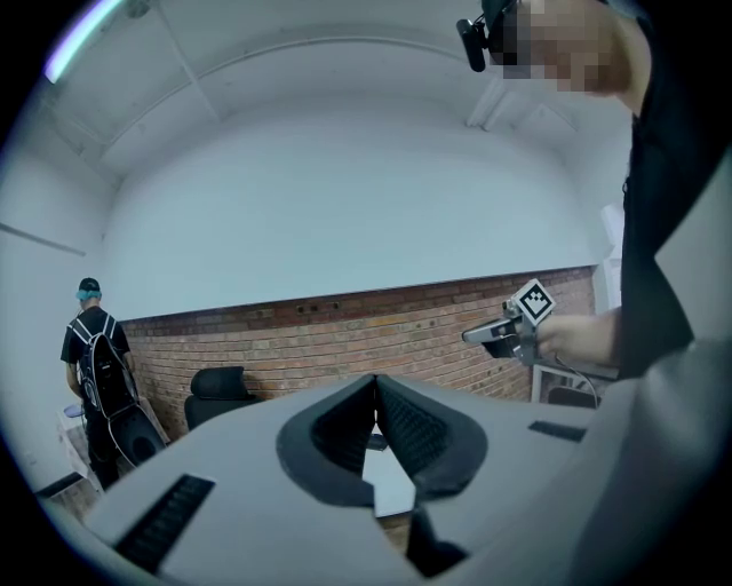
Measured point to point, the surface at 285,205 and the surface at 502,236 are 52.1 inches apart.
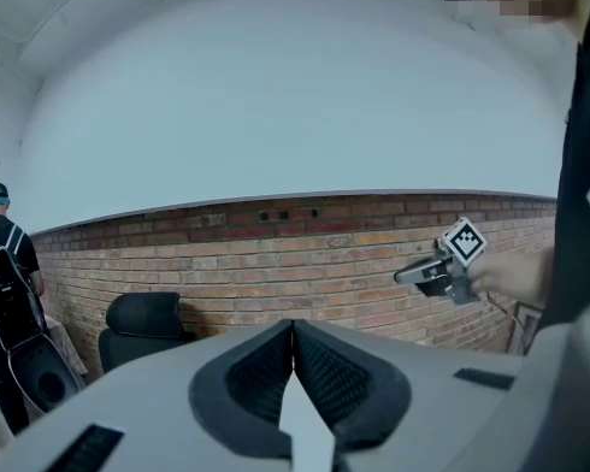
Measured point to point, the surface at 228,155 and the surface at 446,260 are 25.5 inches apart.
